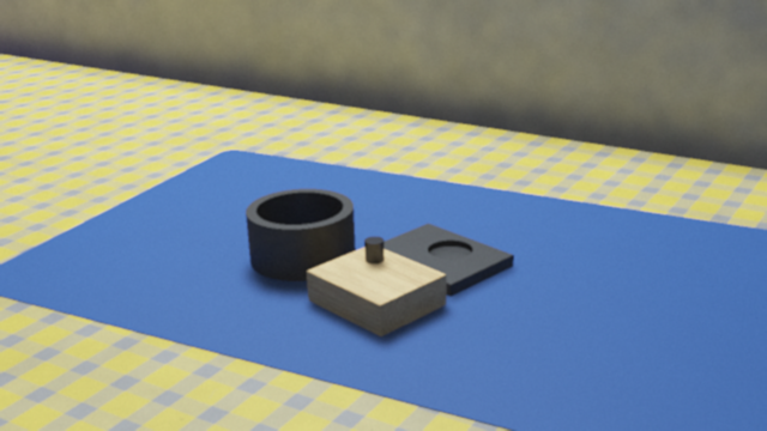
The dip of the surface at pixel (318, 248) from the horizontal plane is 90°.
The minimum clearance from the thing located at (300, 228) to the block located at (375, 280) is 2.0cm.
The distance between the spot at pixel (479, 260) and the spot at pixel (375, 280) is 11.0cm.
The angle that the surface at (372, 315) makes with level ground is 90°.
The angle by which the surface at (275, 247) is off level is 90°.
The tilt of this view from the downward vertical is 67°.
